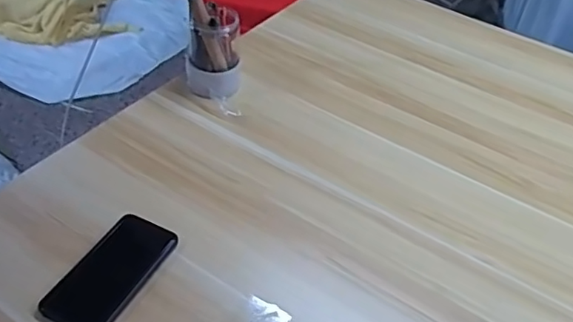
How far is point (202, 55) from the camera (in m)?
0.803
